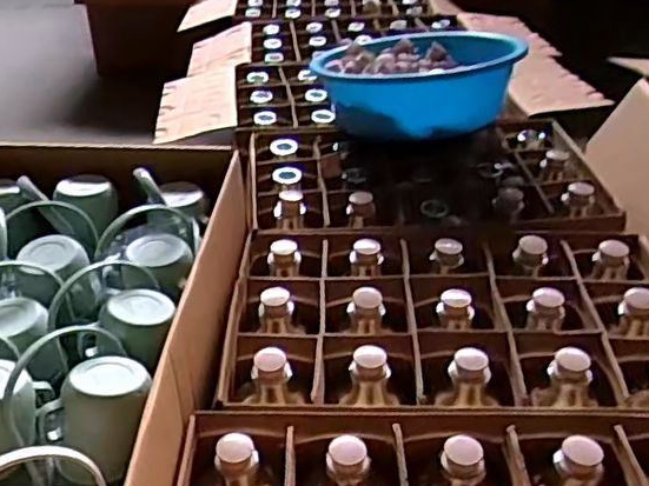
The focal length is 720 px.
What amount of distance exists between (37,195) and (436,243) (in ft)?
1.892

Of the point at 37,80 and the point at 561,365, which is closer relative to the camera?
the point at 561,365

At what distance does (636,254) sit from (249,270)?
0.572m

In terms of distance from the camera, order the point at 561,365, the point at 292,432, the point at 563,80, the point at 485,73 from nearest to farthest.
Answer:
the point at 292,432, the point at 561,365, the point at 485,73, the point at 563,80

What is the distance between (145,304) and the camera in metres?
0.847

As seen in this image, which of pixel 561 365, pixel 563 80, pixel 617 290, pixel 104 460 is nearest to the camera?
pixel 104 460

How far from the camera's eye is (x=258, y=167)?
52.51 inches

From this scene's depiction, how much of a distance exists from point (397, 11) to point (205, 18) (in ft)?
1.823

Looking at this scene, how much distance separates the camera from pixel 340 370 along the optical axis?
0.897 m

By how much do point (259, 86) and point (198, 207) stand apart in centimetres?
61.9

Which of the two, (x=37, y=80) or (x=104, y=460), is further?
(x=37, y=80)

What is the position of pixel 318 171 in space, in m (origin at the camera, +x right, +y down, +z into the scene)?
(-0.011, -0.125, 1.251)

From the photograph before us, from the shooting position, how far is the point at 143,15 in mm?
2414

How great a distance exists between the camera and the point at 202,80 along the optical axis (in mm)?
1575

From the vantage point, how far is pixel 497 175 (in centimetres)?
129.2

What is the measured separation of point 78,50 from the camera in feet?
8.095

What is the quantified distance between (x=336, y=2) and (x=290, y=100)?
75.4cm

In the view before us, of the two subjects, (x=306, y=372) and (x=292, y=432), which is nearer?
(x=292, y=432)

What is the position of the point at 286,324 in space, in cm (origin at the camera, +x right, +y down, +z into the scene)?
(-5.0, 10.8, 94.7)

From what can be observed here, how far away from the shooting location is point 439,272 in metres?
1.042

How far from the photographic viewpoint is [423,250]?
105.7cm

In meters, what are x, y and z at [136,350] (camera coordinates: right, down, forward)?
(-0.213, 0.121, 0.797)

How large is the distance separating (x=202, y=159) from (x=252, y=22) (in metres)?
1.009
